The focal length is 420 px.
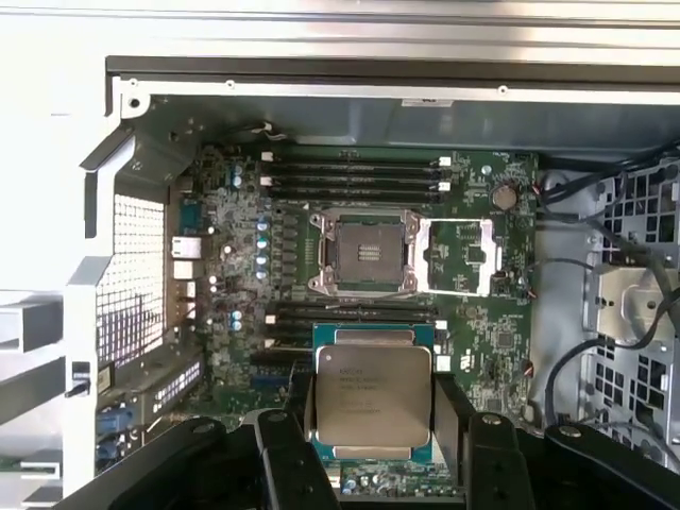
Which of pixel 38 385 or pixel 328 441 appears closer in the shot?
pixel 328 441

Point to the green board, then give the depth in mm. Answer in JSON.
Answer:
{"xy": [483, 341], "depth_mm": 369}

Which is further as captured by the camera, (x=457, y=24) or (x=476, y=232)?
(x=476, y=232)

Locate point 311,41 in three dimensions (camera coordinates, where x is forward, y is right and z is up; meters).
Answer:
(0.207, -0.014, 0.108)

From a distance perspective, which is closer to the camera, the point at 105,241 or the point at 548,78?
the point at 548,78

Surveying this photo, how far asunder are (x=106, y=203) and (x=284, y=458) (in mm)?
198

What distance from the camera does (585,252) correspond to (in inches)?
14.93

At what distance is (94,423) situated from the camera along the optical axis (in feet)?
0.727

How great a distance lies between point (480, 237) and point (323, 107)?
17.7 centimetres

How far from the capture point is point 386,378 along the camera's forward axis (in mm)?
158

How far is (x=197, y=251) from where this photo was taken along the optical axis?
1.110ft

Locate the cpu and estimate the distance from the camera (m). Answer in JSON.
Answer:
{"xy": [374, 395], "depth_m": 0.157}

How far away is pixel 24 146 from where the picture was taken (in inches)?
15.23

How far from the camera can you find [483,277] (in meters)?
0.335

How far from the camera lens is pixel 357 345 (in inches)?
6.29

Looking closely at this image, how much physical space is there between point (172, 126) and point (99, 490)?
24.2cm

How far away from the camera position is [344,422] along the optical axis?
157mm

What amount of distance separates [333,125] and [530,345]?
0.859 feet

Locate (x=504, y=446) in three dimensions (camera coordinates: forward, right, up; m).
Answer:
(0.095, 0.037, -0.043)
